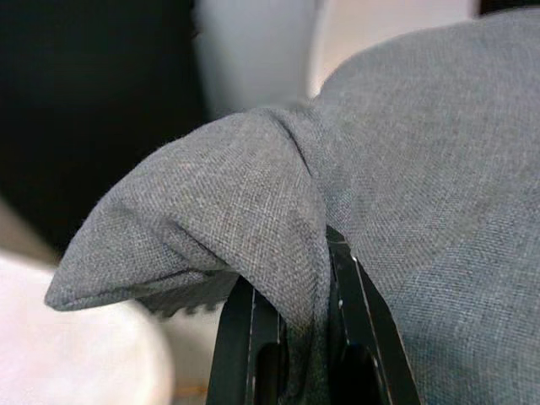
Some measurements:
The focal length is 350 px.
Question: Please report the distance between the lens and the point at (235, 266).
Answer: 0.069 meters

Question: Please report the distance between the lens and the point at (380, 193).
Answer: 0.115 meters

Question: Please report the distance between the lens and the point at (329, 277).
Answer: 0.078 meters

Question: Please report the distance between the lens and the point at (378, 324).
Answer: 0.070 meters

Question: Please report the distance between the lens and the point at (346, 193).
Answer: 0.116 meters

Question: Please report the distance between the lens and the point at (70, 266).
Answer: 0.094 meters

